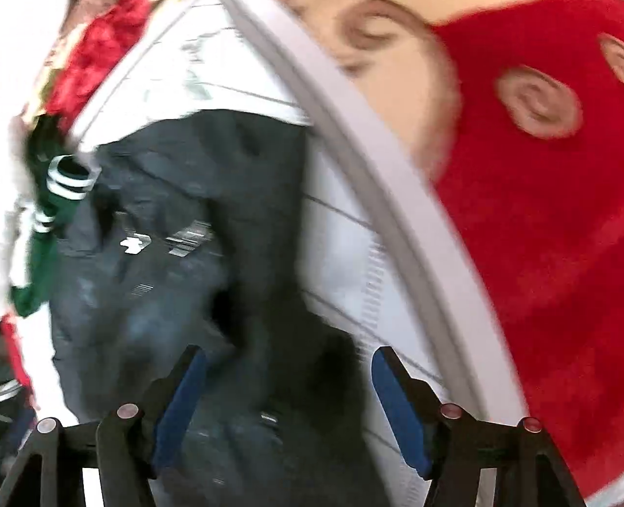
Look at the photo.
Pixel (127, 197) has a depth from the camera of 196 millimetres.
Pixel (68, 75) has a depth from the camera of 307 millimetres.
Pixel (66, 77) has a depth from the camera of 309 millimetres.
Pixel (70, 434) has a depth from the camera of 52 millimetres.
